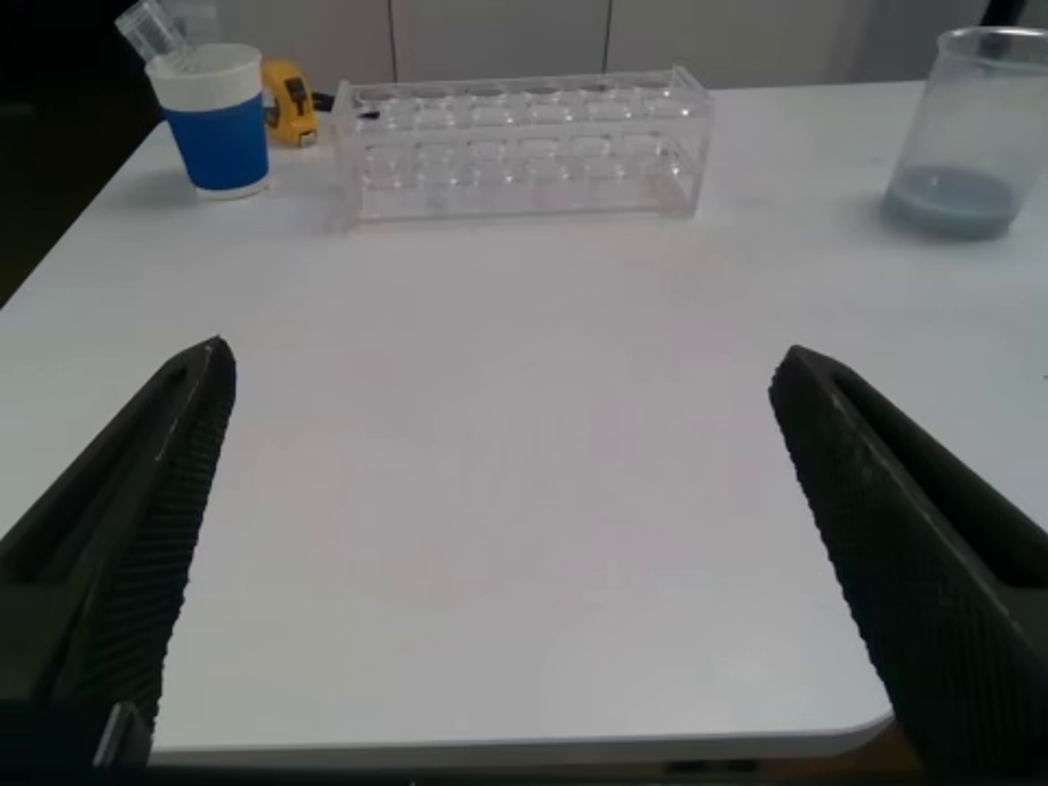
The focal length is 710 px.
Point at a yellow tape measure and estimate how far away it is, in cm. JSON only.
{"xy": [291, 121], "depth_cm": 58.2}
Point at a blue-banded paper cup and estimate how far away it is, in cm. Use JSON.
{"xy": [210, 94], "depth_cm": 46.8}
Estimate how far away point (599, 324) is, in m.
0.38
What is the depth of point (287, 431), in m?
0.33
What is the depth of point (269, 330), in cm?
38.7
